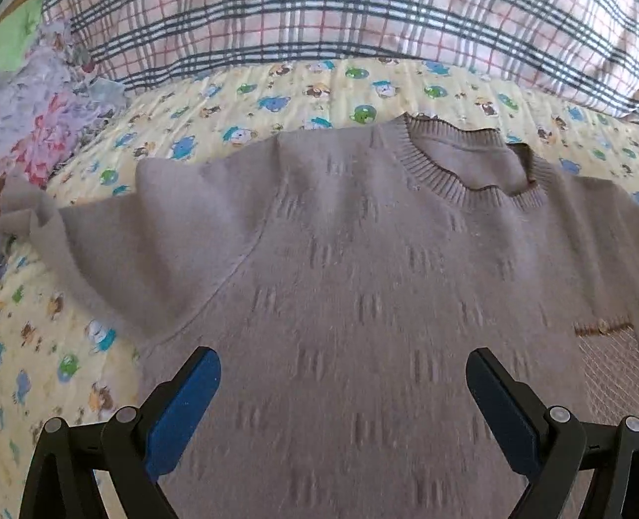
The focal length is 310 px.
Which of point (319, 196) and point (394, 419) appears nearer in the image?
point (394, 419)

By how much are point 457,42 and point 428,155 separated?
0.711 ft

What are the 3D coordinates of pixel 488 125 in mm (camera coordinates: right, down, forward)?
(175, -142, 264)

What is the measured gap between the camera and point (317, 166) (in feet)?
0.76

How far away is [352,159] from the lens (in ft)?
0.78

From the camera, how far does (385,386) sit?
0.496 feet

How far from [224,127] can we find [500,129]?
0.29 metres

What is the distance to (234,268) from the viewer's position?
19.7 cm

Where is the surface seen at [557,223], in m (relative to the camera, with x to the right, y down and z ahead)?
(0.202, -0.032, 0.203)

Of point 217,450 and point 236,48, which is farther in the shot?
point 236,48

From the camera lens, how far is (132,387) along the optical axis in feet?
0.54

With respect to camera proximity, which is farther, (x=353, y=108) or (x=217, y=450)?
(x=353, y=108)

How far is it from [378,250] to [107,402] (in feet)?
0.72

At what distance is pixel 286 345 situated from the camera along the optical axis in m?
0.17

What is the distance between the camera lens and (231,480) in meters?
0.12

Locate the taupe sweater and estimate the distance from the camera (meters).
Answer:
(374, 286), 0.184 meters

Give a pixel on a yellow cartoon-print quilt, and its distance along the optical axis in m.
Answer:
[300,93], 0.300 m

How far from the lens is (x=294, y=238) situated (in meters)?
0.21

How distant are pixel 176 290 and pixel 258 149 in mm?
132
